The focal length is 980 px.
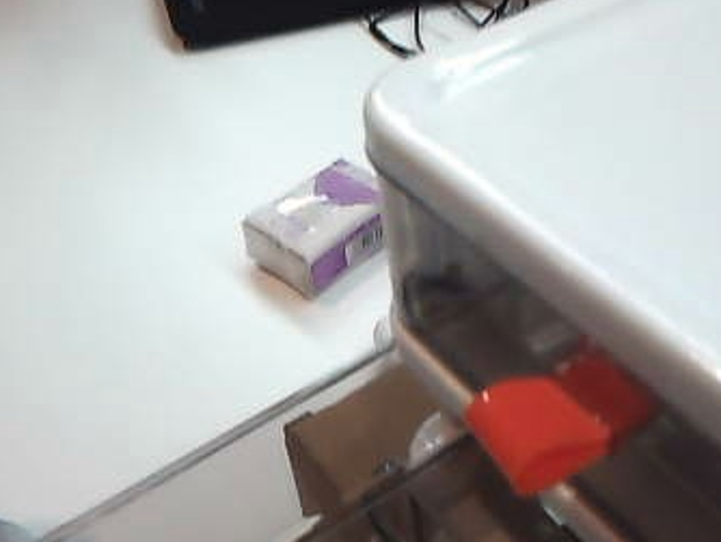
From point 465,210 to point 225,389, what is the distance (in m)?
0.330

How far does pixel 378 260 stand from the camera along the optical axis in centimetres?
52.6

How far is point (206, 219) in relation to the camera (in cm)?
57.2

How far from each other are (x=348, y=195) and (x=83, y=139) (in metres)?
0.224

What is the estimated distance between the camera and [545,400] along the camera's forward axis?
15.1 centimetres

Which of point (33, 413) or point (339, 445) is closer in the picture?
point (339, 445)

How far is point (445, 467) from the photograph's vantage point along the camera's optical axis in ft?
0.772

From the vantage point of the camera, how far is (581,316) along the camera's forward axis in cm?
13.7

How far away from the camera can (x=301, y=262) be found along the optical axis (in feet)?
1.624

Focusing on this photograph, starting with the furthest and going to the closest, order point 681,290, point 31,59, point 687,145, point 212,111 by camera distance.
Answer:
point 31,59, point 212,111, point 687,145, point 681,290

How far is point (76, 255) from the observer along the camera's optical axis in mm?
558

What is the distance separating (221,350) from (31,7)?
1.522 feet

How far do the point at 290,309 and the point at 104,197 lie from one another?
16.4 cm

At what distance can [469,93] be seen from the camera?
171 mm

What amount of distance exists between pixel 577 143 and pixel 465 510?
103 mm

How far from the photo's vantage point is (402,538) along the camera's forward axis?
23.4 cm

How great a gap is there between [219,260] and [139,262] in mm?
45

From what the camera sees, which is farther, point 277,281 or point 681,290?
point 277,281

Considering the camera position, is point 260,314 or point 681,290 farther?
point 260,314

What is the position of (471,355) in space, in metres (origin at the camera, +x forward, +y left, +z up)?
(0.183, -0.021, -0.016)

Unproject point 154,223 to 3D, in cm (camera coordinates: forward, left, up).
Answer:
(57.4, 11.9, 2.7)

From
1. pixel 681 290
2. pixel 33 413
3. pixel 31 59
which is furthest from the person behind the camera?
pixel 31 59

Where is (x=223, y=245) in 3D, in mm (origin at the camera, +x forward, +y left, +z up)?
(551, 76, 14)
